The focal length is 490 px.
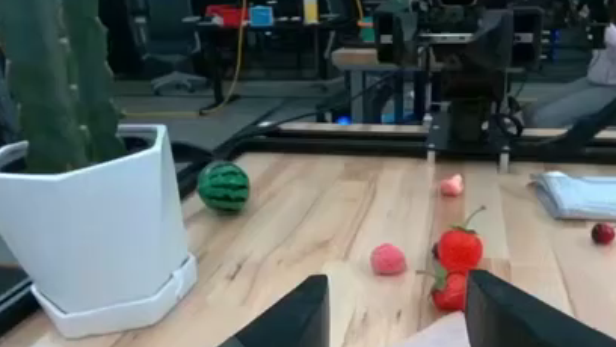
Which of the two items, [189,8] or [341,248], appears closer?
[341,248]

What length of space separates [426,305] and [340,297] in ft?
0.24

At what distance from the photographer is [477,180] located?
64.9cm

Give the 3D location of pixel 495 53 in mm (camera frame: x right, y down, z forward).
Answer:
(202, -128, 516)

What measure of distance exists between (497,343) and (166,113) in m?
4.09

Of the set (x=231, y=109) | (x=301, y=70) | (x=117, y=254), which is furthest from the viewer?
(x=301, y=70)

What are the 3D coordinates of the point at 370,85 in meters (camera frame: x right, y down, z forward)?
(0.292, -0.403, 2.262)

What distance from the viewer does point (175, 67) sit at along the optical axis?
4698 millimetres

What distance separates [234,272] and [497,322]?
1.344 feet

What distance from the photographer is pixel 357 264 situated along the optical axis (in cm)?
46.8

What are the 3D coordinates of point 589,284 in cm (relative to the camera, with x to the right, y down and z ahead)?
(25.1, 9.8, 40.8)

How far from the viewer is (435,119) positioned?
804 mm

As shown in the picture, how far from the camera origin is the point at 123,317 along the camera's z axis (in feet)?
1.29

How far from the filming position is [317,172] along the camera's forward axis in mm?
720

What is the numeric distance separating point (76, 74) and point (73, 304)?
17.4 cm

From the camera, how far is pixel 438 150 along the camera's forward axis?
2.384 feet

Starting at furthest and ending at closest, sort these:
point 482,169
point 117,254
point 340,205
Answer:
point 482,169, point 340,205, point 117,254

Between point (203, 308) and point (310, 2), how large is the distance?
352.9cm

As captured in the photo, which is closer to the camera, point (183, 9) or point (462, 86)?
point (462, 86)

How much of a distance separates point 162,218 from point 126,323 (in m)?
0.09

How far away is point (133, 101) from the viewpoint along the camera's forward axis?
4589mm

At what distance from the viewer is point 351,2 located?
3.83 metres

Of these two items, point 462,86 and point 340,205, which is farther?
point 462,86
